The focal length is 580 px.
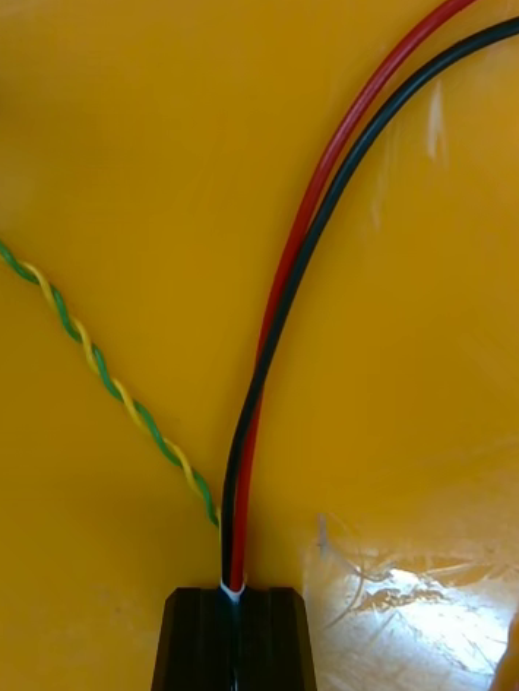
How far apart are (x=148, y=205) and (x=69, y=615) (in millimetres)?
75

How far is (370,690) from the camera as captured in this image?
0.106m

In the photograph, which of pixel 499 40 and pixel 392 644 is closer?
pixel 499 40

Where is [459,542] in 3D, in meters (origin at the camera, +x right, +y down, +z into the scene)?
(0.032, 0.032, 0.094)

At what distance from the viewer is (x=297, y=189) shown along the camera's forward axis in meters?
0.077

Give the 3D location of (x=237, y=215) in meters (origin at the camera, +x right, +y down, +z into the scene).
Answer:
(-0.003, -0.018, 0.079)

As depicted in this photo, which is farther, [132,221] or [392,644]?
[392,644]

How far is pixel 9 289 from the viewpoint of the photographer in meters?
0.084

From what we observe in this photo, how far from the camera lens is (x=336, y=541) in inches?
3.76

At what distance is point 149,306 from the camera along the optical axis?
8.4cm

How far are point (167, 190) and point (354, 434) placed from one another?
45 millimetres

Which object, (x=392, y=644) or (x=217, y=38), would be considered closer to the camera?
(x=217, y=38)

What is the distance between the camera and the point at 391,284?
0.266 ft

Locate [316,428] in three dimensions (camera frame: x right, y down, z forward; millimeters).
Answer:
(9, 13, 89)

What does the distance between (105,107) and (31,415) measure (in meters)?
0.048

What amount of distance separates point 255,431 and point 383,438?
20 mm

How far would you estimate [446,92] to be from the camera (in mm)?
73

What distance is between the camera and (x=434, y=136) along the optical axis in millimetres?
74

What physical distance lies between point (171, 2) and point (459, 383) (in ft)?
0.213

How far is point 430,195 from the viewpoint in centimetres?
7.7

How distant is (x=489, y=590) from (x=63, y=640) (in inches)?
2.98
